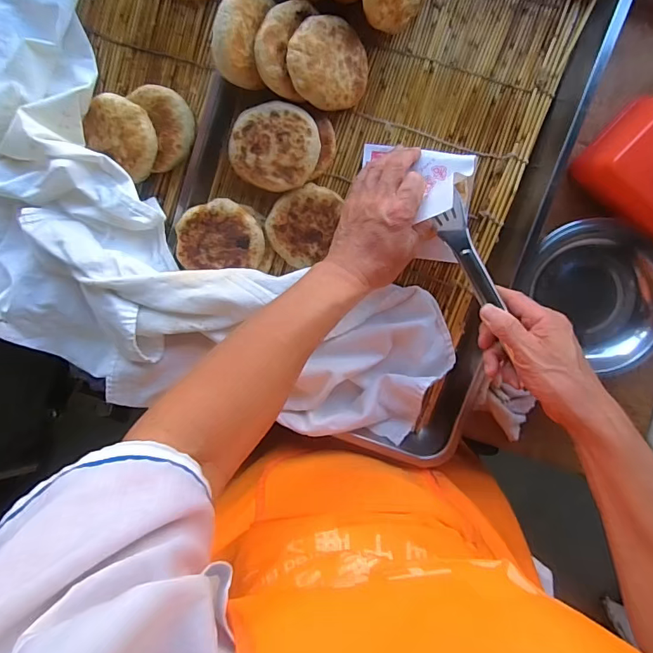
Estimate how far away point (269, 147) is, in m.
0.467
